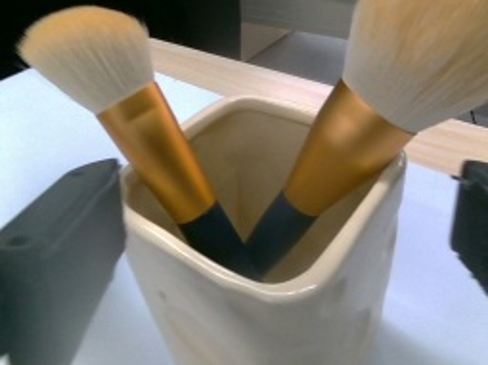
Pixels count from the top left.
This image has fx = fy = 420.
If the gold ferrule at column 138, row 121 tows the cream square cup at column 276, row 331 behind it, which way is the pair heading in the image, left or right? left
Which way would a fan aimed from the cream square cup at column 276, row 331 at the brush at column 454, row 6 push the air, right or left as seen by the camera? right
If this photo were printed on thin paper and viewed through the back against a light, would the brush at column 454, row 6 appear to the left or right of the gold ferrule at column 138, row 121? left
